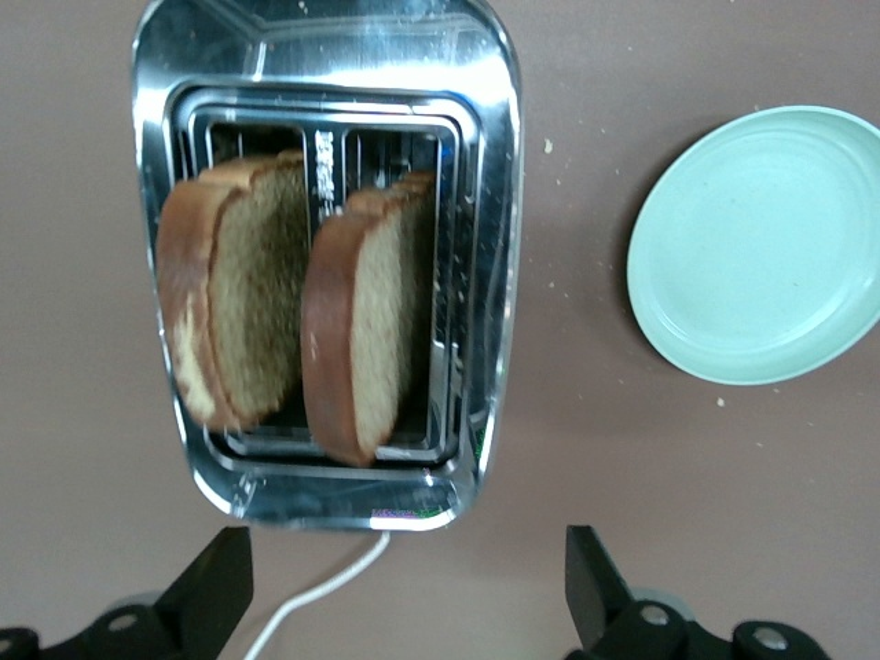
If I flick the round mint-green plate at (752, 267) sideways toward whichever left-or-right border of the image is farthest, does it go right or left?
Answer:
left
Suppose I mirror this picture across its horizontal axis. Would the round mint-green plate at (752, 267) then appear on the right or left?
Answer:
right
